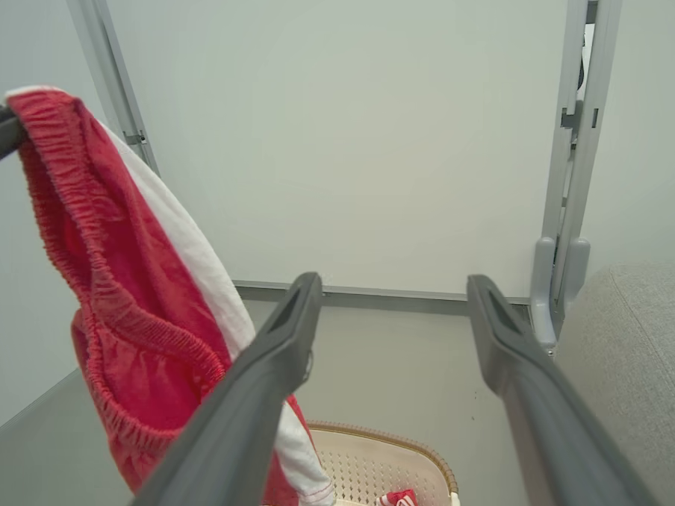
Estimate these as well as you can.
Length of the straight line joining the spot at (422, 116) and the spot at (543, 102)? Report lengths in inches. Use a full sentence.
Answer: The 3D distance between the spot at (422, 116) and the spot at (543, 102) comes to 9.0 inches.
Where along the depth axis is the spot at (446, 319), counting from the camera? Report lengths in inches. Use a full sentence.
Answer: The depth of the spot at (446, 319) is 35.8 inches.
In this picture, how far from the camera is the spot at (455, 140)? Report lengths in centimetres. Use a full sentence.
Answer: The camera is separated from the spot at (455, 140) by 72.6 centimetres.
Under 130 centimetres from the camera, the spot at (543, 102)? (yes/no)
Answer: Yes
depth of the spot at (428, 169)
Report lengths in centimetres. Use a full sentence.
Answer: From the viewpoint of this photo, the spot at (428, 169) is 76.9 centimetres away.
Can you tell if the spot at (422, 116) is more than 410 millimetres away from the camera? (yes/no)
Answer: Yes
